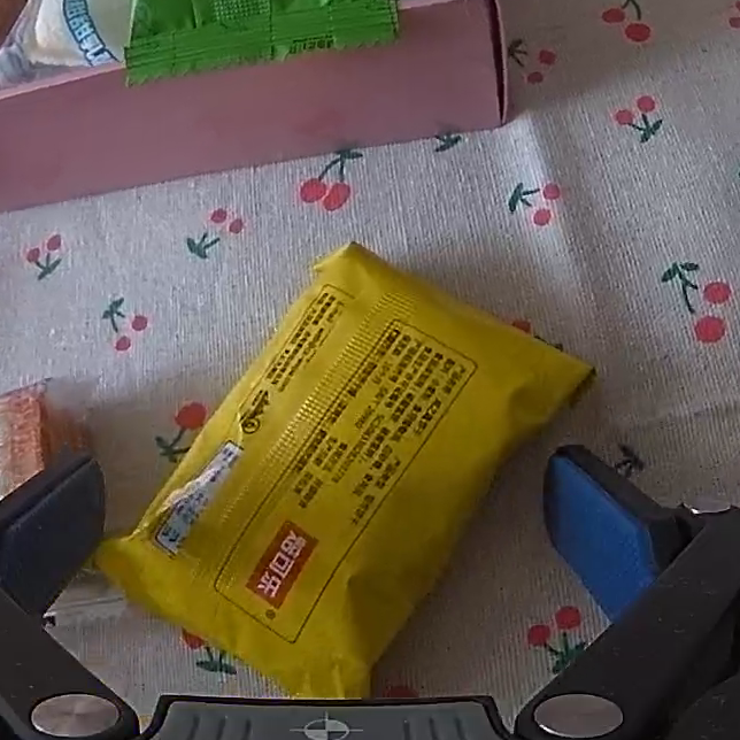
**how far away is the yellow snack pack at (323,495) from the camera in this shot
Use millimeters. A rough figure will do. Use a full sentence.**
Seen from the camera, the yellow snack pack at (323,495) lies at a depth of 128mm.

**width of the yellow snack pack at (323,495) (millimeters)? A rough figure will do. Use a full sentence.**
The real width of the yellow snack pack at (323,495) is roughly 44mm.

**Checking: how far is the pink box at (61,137) from my camera right now (millimeters)? A rough figure will do. Use a full sentence.**
From where the picture was taken, the pink box at (61,137) is about 191mm away.

**Roughly how far is the yellow snack pack at (323,495) from the pink box at (61,137) in the actual scene (millimeters)? A rough figure will do. Use a full sentence.**
The distance of the yellow snack pack at (323,495) from the pink box at (61,137) is about 109mm.

